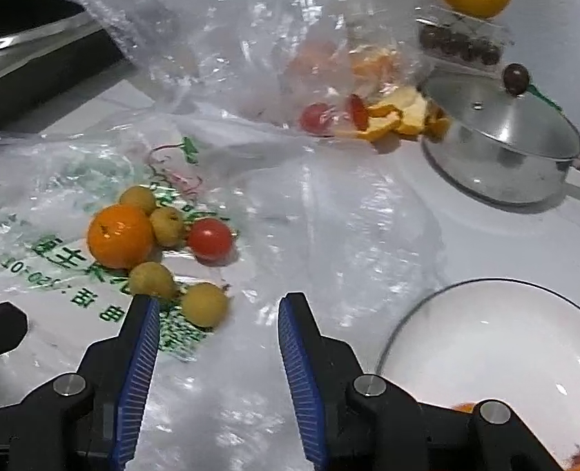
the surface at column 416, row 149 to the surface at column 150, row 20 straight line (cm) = 30
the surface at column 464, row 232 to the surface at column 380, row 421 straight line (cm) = 27
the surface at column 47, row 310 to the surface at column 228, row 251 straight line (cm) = 12
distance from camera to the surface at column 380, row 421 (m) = 0.07
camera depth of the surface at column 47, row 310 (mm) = 217
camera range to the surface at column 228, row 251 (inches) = 10
